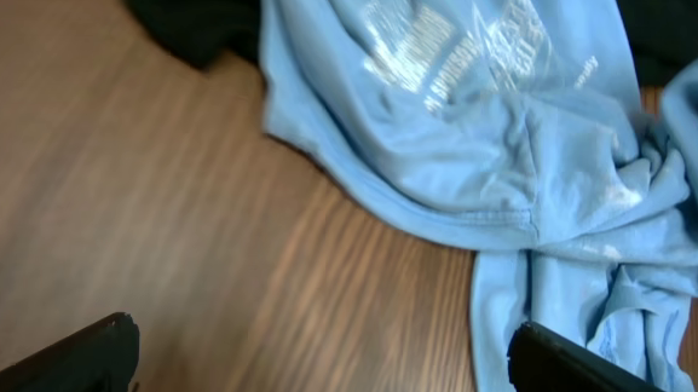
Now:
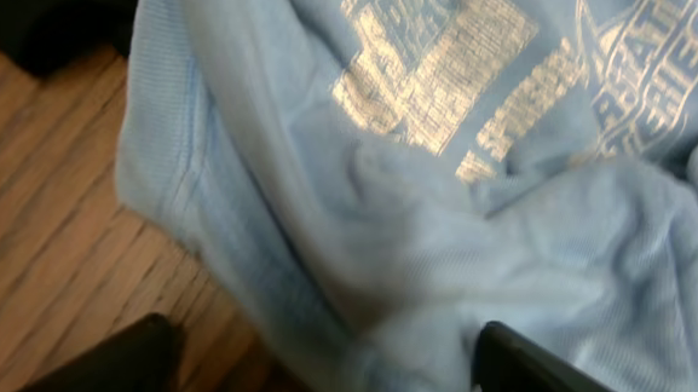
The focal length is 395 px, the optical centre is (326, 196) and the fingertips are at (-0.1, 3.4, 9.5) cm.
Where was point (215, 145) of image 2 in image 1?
[309, 98]
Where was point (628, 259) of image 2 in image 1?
[509, 137]
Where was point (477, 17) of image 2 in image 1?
[423, 23]
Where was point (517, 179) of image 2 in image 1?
[454, 106]
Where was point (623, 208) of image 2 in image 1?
[504, 114]
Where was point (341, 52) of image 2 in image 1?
[366, 46]
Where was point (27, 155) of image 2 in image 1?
[207, 113]
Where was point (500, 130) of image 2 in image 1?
[442, 81]
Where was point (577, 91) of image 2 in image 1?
[478, 58]
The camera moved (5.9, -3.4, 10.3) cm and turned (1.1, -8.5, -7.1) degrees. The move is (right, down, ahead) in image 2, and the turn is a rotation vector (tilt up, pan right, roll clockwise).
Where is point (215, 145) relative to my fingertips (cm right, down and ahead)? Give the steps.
Same point in image 1: (309, 98)
Lens distortion: small
With the camera's turn undone = (309, 98) rotated by (-1.1, 8.5, 7.1) degrees = (379, 108)
Disparity in x = 379 − 215 = 164 px
Pixels from centre = 379 − 326 = 53 px
Depth = (focal length × move right − pixels from centre × move ahead) / disparity = (395 × 5.9 − 53 × 10.3) / 164 = (2330.5 − 545.9) / 164 = 1784.6 / 164 = 10.9 cm
Right of the camera = (x − centre x) × depth / focal length = (215 − 326) × 10.9 / 395 = -3.1 cm
Down from the camera = (y − centre y) × depth / focal length = (145 − 196) × 10.9 / 395 = -1.4 cm
From the fingertips = (right, down, depth) − fingertips = (-3.1, -1.4, 10.9) − (-0.1, 3.4, 9.5) = (-3.0, -4.8, 1.4) cm
Between the fingers? no
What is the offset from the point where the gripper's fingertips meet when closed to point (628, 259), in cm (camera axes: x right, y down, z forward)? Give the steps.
Same point in image 1: (509, 137)
Lens distortion: small
With the camera's turn undone = (509, 137) rotated by (-1.1, 8.5, 7.1) degrees = (592, 169)
Disparity in y = 169 − 259 = -90 px
Pixels from centre = 169 − 196 = -27 px
Depth = (focal length × move down − pixels from centre × move ahead) / disparity = (395 × (-3.4) − (-27) × 10.3) / (-90) = (-1343 − (-278.1)) / (-90) = -1064.9 / (-90) = 11.8 cm
Right of the camera ≈ 9.2 cm
Down from the camera ≈ 1.9 cm
From the fingertips = (right, down, depth) − fingertips = (9.2, 1.9, 11.8) − (-0.1, 3.4, 9.5) = (9.3, -1.5, 2.3) cm
Between the fingers? no
